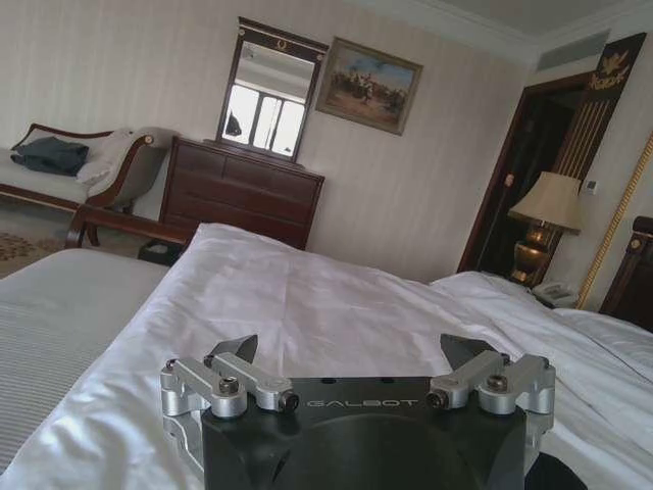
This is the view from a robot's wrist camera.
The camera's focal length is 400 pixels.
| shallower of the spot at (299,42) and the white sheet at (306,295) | white sheet at (306,295) |
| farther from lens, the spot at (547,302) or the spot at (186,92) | spot at (186,92) |
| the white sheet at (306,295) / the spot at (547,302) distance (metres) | 1.6 |
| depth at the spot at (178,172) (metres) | 3.0 |
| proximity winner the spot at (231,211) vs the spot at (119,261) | spot at (119,261) |
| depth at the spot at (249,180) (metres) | 3.1 |
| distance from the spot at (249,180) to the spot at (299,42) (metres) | 1.2 |
